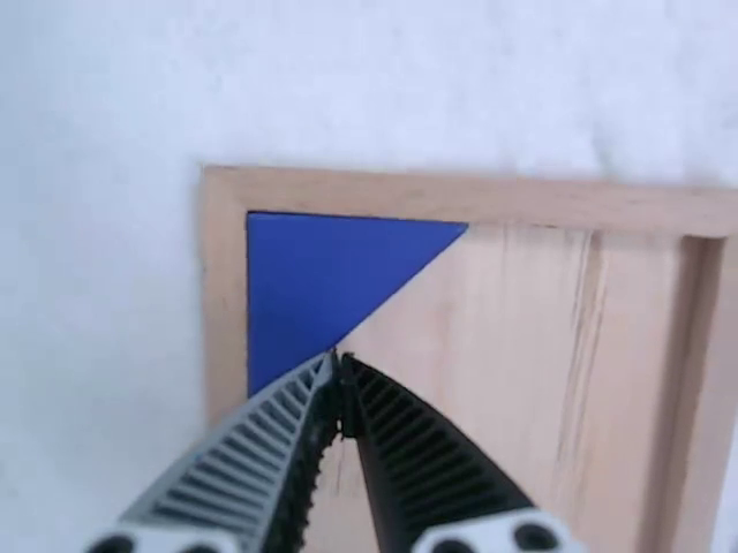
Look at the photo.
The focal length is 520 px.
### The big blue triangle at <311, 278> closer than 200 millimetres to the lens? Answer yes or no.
yes

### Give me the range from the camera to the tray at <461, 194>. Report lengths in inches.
Its depth is about 4.9 inches.

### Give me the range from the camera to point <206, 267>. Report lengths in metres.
About 0.131 metres from the camera.

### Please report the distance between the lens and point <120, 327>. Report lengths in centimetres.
Its depth is about 13.4 centimetres.

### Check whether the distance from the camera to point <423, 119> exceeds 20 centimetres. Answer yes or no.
no

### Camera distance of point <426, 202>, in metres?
0.125 metres.

